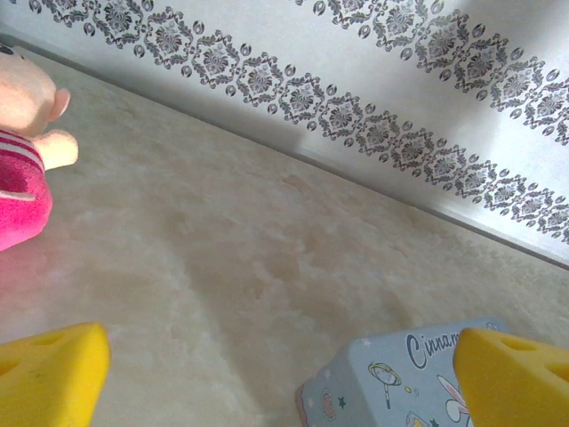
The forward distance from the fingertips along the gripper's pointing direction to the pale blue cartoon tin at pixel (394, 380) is 3in.
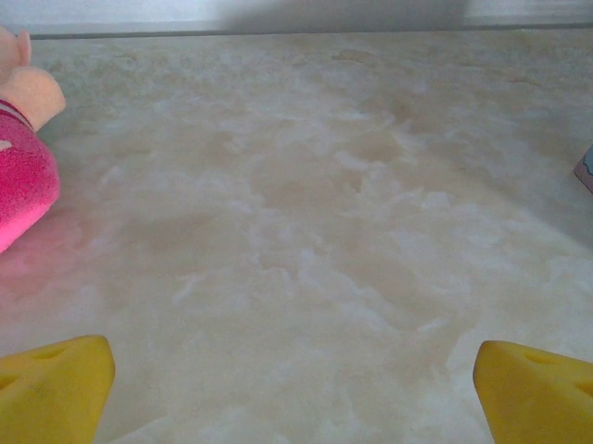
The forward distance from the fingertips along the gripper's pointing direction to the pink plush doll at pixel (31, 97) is 5in.
